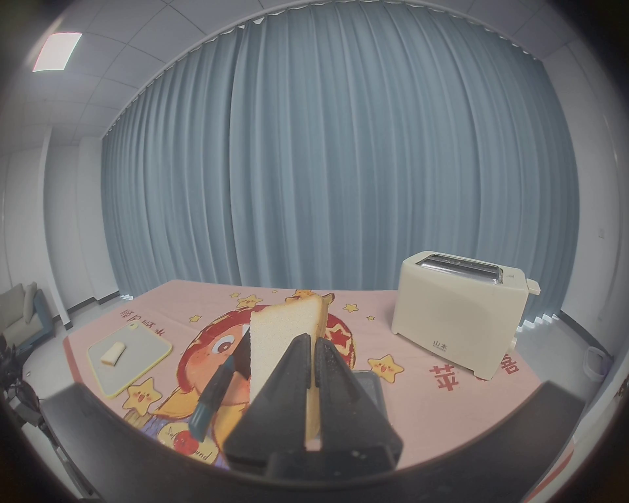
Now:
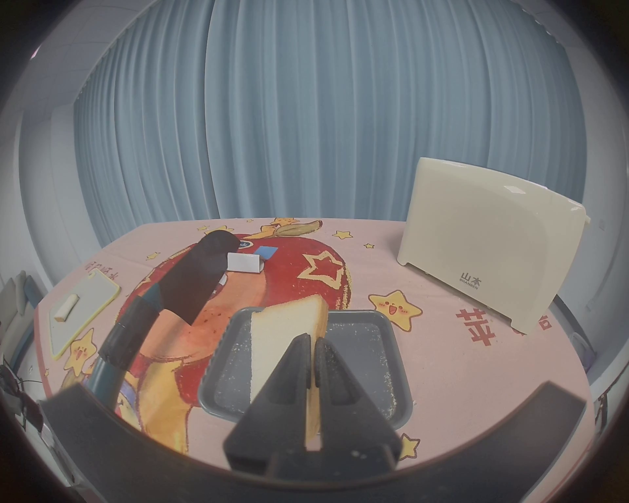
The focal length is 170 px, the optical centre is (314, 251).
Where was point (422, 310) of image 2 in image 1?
[404, 368]
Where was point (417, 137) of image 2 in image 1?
[414, 201]
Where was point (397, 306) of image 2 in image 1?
[387, 366]
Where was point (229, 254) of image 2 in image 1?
hidden
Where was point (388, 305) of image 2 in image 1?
[381, 365]
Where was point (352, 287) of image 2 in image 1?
[357, 353]
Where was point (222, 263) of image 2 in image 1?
hidden
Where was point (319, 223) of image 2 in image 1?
[332, 296]
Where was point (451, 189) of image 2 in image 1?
[423, 286]
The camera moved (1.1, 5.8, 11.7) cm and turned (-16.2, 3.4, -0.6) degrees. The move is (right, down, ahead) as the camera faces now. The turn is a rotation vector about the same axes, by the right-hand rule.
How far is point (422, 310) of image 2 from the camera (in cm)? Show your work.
In image 1: (404, 368)
Lens distortion: too large to triangulate
Depth ≈ 17.1 cm
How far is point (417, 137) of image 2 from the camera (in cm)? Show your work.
In image 1: (414, 201)
Lens distortion: too large to triangulate
Depth ≈ 70.0 cm
